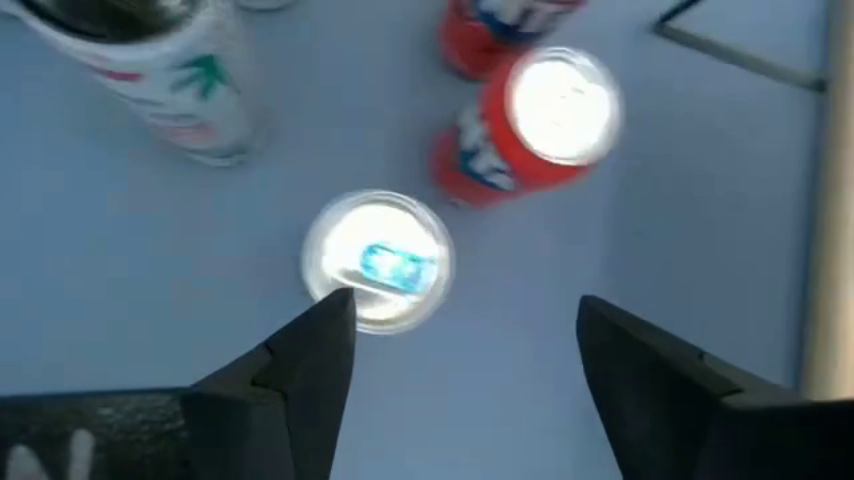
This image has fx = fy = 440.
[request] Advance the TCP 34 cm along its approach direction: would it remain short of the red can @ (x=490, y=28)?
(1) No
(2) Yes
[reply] (1)
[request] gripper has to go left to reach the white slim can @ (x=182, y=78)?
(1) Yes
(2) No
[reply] (1)
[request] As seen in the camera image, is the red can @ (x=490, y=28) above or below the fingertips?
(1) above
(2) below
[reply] (1)
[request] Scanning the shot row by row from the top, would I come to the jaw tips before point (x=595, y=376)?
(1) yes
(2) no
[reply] (1)
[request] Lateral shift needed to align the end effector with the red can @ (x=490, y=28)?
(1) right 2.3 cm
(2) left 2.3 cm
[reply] (1)
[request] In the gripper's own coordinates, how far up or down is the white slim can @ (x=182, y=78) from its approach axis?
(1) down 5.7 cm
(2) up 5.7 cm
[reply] (2)
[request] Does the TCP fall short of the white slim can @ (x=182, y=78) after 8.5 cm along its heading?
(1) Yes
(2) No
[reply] (2)
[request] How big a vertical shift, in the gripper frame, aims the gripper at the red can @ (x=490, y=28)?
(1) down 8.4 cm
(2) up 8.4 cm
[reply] (2)
